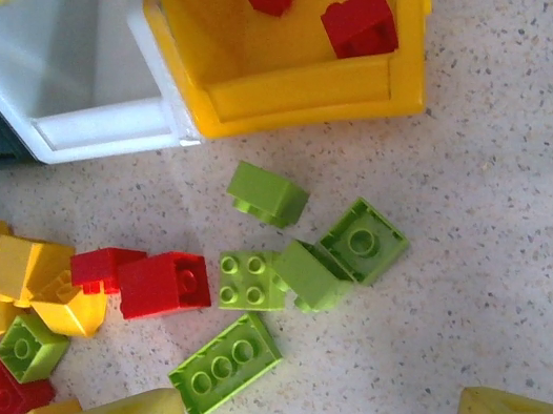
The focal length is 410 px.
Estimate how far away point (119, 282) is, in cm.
23.5
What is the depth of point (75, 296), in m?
0.251
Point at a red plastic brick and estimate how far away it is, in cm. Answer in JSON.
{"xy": [161, 284], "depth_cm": 22.4}
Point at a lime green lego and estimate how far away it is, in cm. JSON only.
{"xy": [243, 352], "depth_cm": 22.9}
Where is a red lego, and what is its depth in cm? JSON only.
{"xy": [94, 268], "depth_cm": 24.0}
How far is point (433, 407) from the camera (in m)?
0.203
